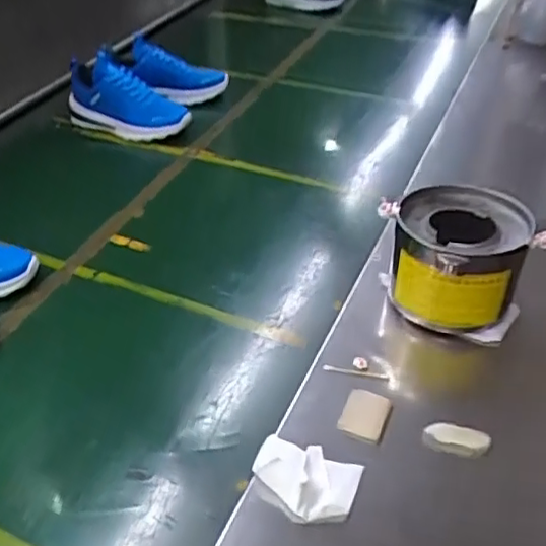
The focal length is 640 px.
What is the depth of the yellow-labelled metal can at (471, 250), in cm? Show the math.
Opposite edges: (461, 185), (461, 332)
True span ≈ 16.8 cm
Apparent span = 332 − 185 = 147 px
Distance from the camera = focal length × true span ÷ apparent span = 640 × 16.8 ÷ 147 = 73.1 cm
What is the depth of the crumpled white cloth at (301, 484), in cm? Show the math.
Opposite edges: (252, 465), (353, 500)
True span ≈ 9.8 cm
Apparent span = √((353 − 252)² + (500 − 465)²) = 107 px
Distance from the camera = focal length × true span ÷ apparent span = 640 × 9.8 ÷ 107 = 58.6 cm
